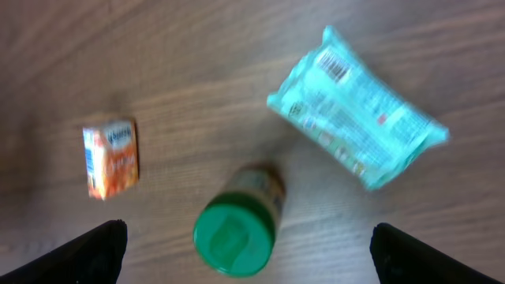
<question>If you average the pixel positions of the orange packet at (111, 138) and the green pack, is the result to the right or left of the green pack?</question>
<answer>Left.</answer>
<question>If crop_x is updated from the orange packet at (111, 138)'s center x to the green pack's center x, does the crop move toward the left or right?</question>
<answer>Right.</answer>
